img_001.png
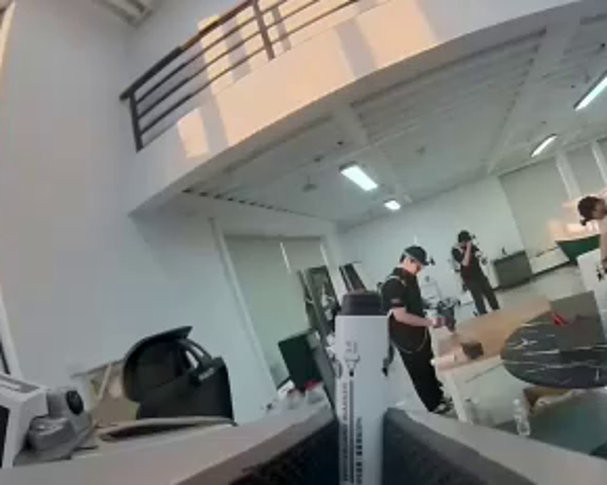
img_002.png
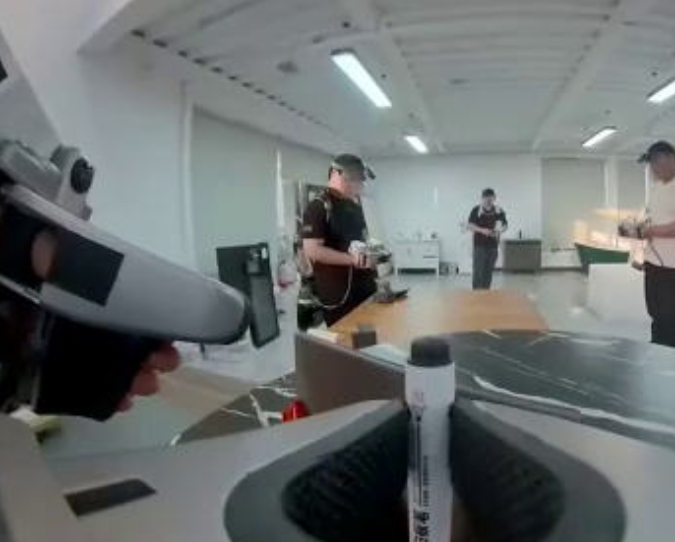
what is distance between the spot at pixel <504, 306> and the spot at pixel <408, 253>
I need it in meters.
3.50
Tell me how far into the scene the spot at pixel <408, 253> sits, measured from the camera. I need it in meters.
5.02
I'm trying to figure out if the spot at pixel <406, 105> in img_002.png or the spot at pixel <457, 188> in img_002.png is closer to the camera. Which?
spot at pixel <406, 105> in img_002.png
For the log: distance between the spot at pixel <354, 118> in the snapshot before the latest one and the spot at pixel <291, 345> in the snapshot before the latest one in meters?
2.69
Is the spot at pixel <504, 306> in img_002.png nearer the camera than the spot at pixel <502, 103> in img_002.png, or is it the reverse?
spot at pixel <504, 306> in img_002.png
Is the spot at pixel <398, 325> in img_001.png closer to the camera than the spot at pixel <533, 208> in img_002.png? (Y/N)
Y
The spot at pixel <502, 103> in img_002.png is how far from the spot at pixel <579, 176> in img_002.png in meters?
2.20
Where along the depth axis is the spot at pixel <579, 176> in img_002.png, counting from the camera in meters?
3.95
